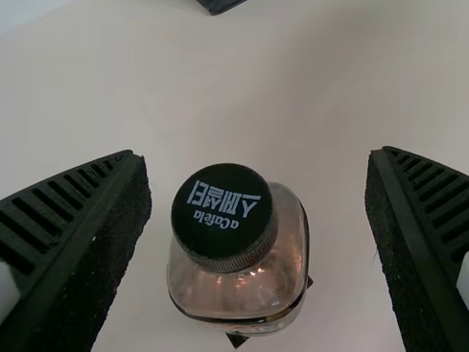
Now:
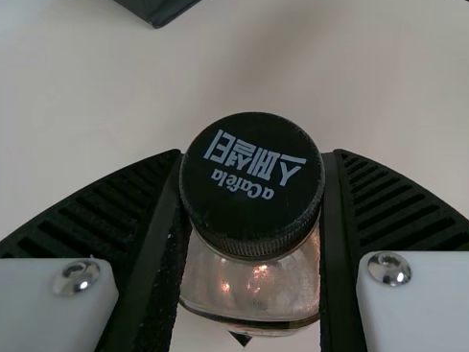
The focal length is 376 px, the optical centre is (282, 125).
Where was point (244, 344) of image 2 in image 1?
[237, 344]
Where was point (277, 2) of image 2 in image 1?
[337, 3]
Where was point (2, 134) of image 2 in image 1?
[55, 97]
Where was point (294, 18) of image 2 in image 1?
[352, 22]
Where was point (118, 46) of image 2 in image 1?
[174, 28]
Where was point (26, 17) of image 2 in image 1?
out of view
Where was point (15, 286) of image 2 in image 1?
out of view
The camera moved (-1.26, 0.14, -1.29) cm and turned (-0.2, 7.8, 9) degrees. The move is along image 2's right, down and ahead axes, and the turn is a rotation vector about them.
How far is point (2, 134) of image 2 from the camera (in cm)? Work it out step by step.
Match in image 1: (55, 97)
Lens distortion: too large to triangulate
Depth ≈ 36.1 cm
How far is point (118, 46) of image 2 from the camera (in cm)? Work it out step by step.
Match in image 1: (174, 28)
Lens distortion: small
Corrected for the turn = (174, 28) rotated by (0.2, -7.8, -9) degrees = (101, 45)
Disparity in x = 101 - 118 = -17 px
Pixels from centre = 101 - 282 = -181 px
Depth = (focal length × move right - pixels from centre × move ahead) / disparity = (376 × (-1.26) - (-181) × (-1.29)) / (-17) = (-473.76 - 233.49) / (-17) = -707.25 / (-17) = 41.6 cm
